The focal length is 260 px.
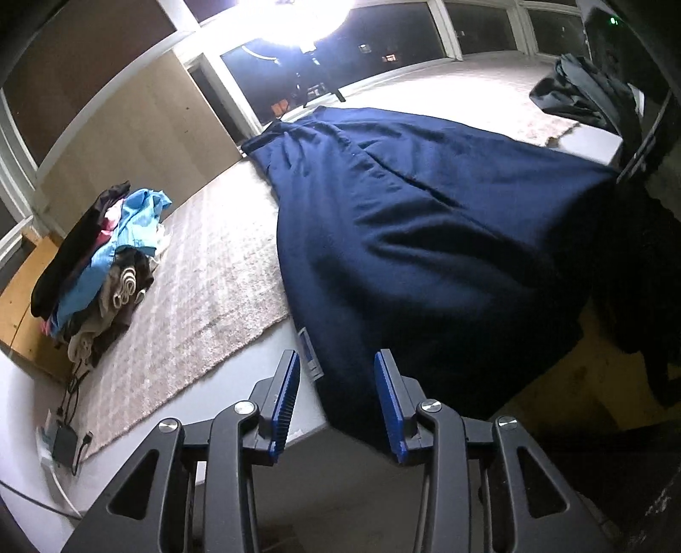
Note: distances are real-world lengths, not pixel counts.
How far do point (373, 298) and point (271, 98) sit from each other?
2.507ft

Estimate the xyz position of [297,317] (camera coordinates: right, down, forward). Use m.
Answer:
(-0.025, 0.019, 0.164)

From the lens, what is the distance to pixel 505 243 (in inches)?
5.03

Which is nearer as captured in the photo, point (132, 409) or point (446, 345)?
point (446, 345)

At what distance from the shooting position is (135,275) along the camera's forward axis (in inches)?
11.56

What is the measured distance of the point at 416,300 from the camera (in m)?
0.133

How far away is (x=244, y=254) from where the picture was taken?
0.825 ft

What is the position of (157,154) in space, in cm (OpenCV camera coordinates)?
(-39.7, -29.4, 42.2)

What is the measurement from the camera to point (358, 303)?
0.492ft

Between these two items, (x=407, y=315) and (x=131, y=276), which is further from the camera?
(x=131, y=276)

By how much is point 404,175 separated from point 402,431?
0.656 feet

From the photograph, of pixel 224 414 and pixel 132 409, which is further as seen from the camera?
pixel 132 409

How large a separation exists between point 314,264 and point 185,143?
0.522 m

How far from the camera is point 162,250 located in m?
0.369

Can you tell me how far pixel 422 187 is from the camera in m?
0.188

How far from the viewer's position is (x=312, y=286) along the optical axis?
0.568 feet

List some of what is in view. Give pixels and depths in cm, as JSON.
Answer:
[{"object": "beige mottled rug", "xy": [204, 289], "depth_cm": 24.2}, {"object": "garment", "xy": [425, 238], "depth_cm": 15.7}]

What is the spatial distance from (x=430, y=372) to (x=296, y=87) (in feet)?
2.677
